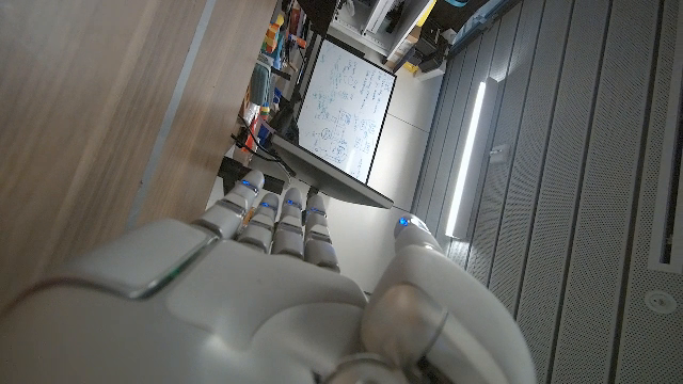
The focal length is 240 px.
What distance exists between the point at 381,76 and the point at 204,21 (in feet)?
7.183

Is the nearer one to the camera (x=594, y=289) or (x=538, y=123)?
(x=594, y=289)

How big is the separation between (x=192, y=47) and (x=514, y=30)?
103.04 inches

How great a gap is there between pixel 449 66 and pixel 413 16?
101.5 centimetres

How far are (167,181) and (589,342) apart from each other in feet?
5.338

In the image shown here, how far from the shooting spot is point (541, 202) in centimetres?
139.1

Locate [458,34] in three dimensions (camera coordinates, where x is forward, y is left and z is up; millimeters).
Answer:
(2548, -1310, 1625)

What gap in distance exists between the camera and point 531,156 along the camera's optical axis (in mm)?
1528

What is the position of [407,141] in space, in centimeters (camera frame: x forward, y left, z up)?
(255.9, -76.2, 56.5)

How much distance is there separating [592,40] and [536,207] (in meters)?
0.957

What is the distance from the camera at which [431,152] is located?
2532mm

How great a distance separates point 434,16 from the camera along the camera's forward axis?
2141 millimetres

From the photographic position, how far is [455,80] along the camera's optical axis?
2532mm

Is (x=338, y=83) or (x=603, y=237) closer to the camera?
(x=603, y=237)

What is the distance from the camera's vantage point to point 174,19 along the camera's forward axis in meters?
0.213

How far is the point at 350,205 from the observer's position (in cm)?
236.9

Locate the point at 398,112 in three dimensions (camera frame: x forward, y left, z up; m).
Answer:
(2.533, -0.663, 0.844)

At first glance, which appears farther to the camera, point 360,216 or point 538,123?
point 360,216

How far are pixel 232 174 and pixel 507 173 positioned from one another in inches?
71.19

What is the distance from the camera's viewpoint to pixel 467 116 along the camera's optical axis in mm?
2177

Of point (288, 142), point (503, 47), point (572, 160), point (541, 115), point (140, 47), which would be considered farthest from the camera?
point (503, 47)

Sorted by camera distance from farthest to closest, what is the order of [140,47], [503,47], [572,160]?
[503,47] → [572,160] → [140,47]

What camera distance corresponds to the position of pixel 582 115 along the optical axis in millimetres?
1327
